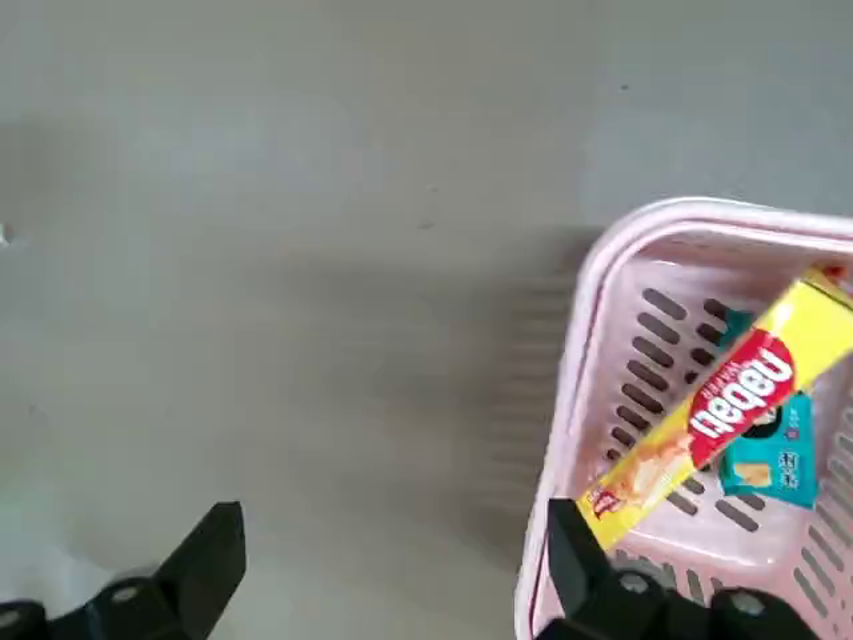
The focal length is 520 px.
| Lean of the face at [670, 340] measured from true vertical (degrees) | 89° |
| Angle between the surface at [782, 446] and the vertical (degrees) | 85° |
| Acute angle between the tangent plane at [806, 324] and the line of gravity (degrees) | 82° |
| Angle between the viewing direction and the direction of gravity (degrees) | 20° |
